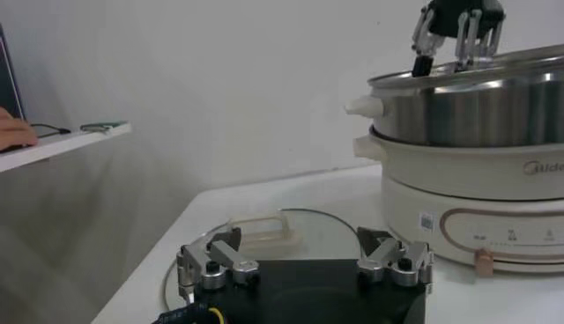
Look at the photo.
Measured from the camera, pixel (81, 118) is 28.5 in away.
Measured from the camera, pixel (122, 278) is 33.7 in away.
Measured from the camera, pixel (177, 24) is 25.7 in away.
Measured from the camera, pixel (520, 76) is 9.7 in away.
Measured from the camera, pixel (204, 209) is 25.1 in away.
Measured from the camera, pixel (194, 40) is 26.1 in away.
